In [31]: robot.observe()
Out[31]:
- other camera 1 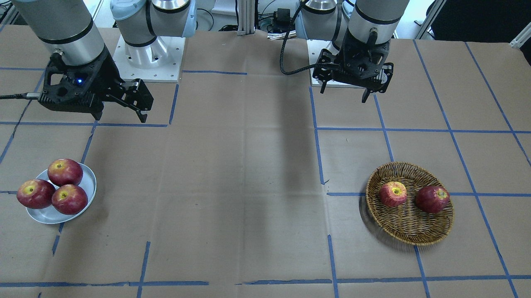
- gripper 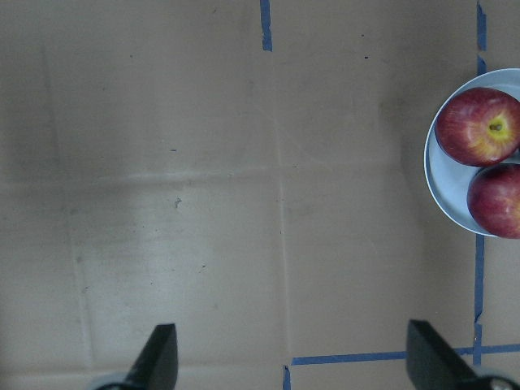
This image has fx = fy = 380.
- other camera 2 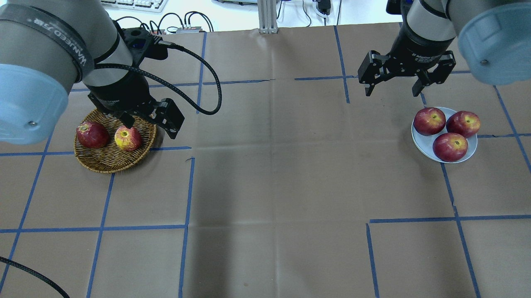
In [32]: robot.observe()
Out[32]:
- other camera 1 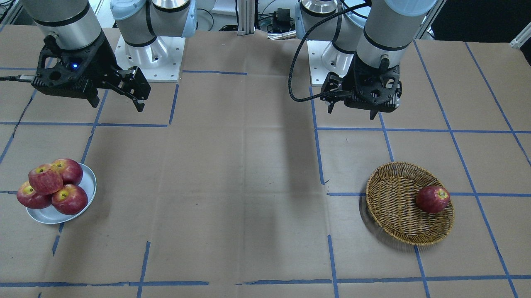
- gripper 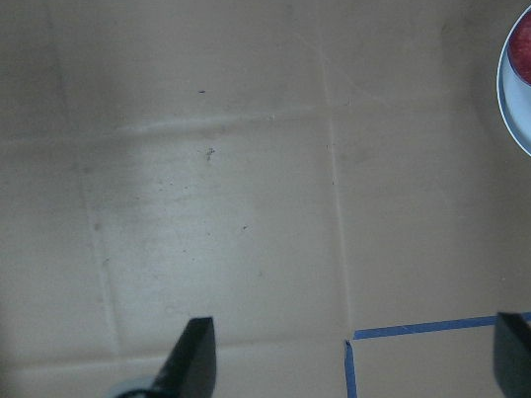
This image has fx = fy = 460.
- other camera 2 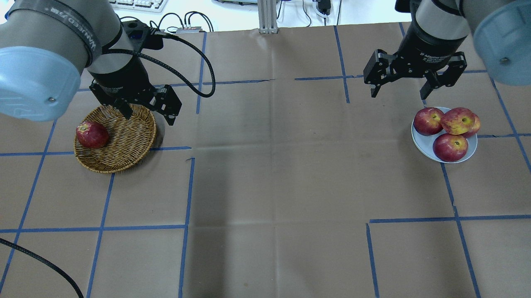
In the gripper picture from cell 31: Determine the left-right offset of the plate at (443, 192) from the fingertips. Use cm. right: 19.4
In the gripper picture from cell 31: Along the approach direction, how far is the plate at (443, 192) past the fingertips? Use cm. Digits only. 27.1
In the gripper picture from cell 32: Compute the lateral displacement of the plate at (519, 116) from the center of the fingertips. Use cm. right: 18.2
